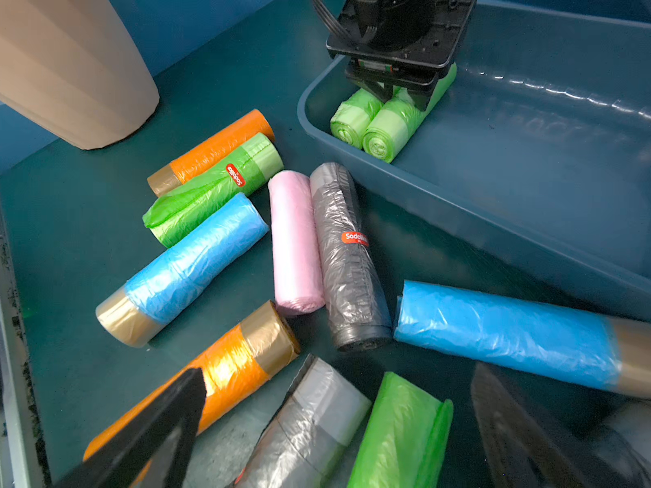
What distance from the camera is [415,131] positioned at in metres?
0.323

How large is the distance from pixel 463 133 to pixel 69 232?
501 millimetres

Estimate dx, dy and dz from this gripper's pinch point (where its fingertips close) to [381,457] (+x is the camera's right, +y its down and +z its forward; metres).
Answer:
(0.027, 0.066, 0.064)

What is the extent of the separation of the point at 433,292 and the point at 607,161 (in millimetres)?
234

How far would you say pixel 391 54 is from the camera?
0.200 m

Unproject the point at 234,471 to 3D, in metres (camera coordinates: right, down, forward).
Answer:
(-0.066, 0.153, 0.203)

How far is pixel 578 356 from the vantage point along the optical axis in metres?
0.165

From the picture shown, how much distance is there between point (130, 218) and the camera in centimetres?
34.5

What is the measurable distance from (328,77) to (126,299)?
279mm

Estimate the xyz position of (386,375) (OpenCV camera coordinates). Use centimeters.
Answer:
(4.1, 8.2, 18.7)

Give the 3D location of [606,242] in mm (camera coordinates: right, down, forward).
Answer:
(236, -2, 229)

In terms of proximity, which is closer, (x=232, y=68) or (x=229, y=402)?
(x=229, y=402)

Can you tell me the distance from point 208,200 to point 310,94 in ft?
0.482

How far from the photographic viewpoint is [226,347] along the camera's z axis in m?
0.205

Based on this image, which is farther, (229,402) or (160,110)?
(160,110)

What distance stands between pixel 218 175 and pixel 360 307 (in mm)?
201

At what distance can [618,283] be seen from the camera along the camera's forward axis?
15.9cm

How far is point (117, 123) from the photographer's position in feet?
1.341

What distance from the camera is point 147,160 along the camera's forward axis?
396 mm

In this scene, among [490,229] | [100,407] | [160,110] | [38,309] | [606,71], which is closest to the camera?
[490,229]

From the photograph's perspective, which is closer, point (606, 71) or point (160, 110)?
point (606, 71)

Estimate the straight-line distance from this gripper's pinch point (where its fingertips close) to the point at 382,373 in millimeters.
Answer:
133

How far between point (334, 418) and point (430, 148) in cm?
26.9

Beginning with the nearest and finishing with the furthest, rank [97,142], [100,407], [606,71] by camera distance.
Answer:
[100,407] < [606,71] < [97,142]

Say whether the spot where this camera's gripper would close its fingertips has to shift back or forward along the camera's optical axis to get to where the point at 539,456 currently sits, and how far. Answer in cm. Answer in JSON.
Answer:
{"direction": "back", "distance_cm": 2.8}

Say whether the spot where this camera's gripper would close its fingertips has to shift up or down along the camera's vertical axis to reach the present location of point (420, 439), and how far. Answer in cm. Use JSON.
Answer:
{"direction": "down", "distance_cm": 5.7}

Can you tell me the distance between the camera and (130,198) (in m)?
0.363
